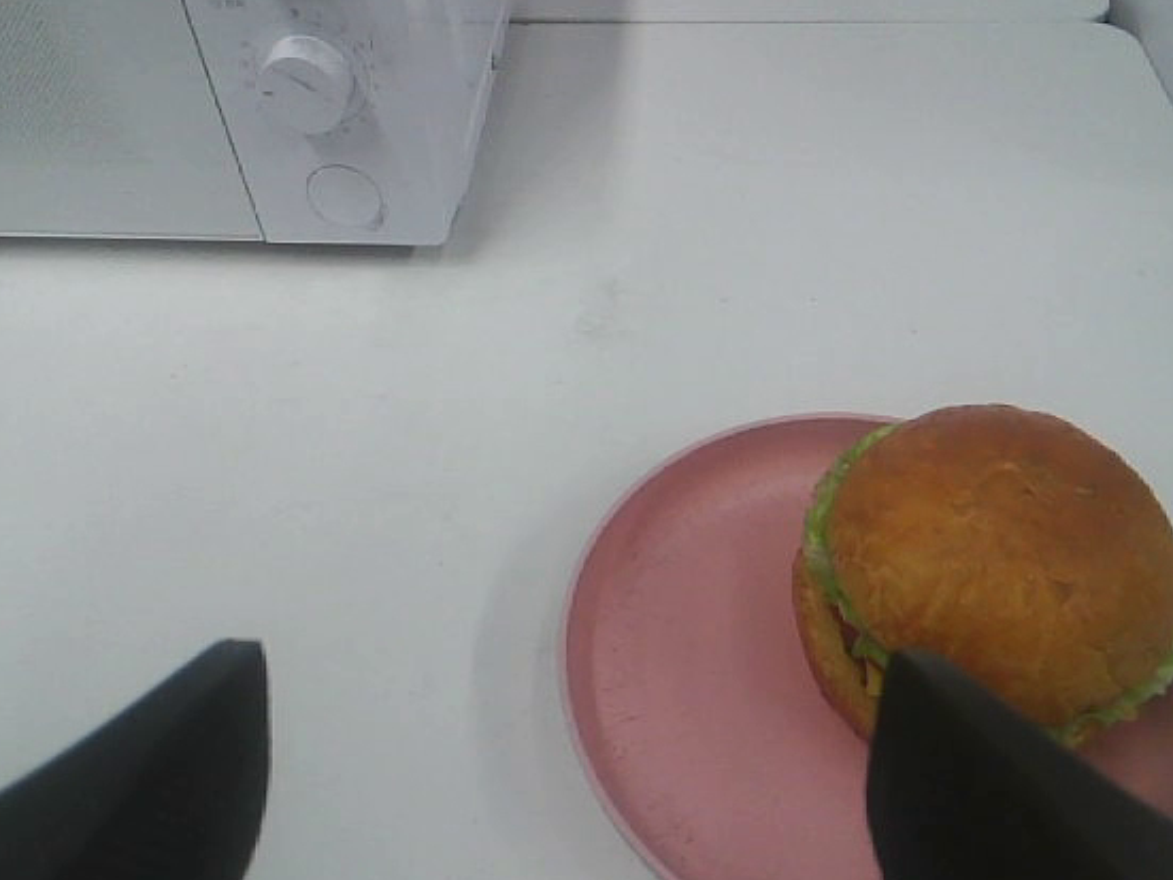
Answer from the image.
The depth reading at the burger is 29.8 cm.
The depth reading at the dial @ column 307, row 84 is 43.6 cm.
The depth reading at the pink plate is 36.1 cm.
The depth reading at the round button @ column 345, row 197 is 49.8 cm.
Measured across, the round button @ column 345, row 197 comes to 3.4 cm.
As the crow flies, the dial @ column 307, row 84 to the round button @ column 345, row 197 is 6.9 cm.
